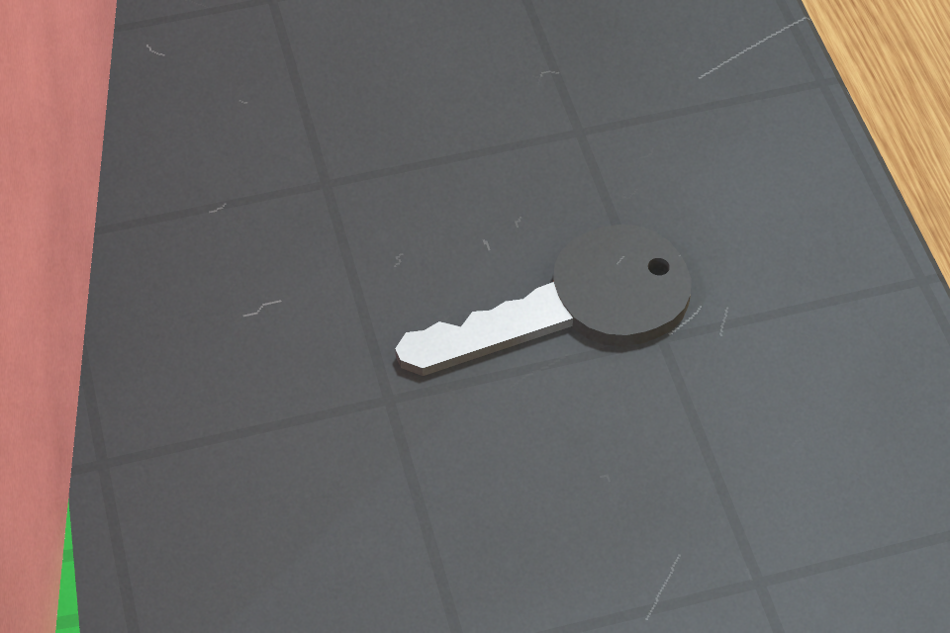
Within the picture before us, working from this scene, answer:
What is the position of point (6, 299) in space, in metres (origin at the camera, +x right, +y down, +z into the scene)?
(-0.069, -0.003, 0.276)

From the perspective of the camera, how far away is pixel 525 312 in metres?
0.340

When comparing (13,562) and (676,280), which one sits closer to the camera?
(13,562)

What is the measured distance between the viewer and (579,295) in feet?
1.120

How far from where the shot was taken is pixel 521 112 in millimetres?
371

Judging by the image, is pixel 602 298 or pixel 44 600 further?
pixel 602 298

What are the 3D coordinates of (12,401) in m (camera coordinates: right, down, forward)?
(-0.068, 0.012, 0.278)

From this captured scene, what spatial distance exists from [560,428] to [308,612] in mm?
55

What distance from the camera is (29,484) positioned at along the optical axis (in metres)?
0.289

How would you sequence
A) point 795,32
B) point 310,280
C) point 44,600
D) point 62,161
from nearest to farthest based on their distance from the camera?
1. point 44,600
2. point 62,161
3. point 310,280
4. point 795,32

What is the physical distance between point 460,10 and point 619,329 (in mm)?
87

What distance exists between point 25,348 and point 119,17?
11.7cm

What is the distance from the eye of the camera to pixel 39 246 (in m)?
0.301

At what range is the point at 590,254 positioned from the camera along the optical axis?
0.347 metres

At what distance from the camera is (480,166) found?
36.3cm

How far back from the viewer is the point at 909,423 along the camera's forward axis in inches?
13.01

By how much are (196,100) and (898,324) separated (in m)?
0.142
